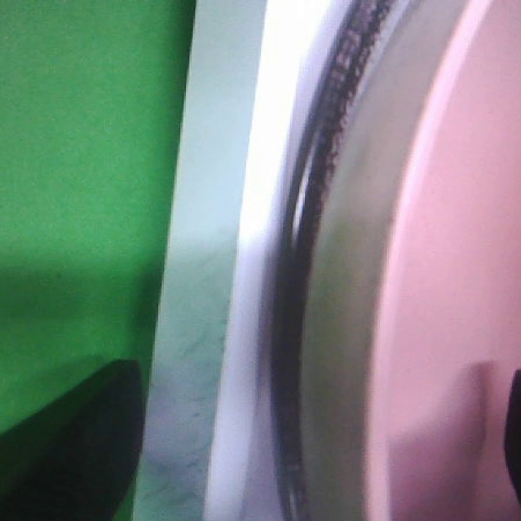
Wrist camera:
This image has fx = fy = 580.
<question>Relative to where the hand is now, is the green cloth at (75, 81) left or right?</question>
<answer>Left.</answer>
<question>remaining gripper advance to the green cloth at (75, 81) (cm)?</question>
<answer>3.2 cm.</answer>
